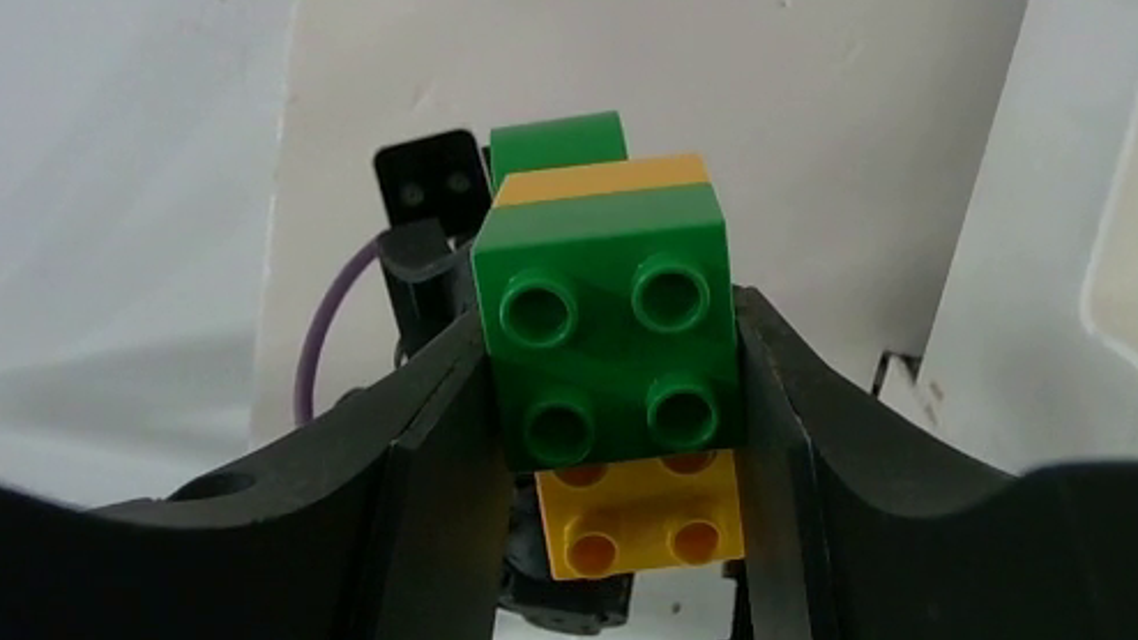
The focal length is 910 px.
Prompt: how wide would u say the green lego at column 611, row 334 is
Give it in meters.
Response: 0.031 m.

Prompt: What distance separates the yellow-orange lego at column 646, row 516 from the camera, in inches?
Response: 5.2 in.

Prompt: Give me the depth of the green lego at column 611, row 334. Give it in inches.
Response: 4.5 in.

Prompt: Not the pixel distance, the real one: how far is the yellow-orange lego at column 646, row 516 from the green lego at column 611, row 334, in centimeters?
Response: 3.6 cm.

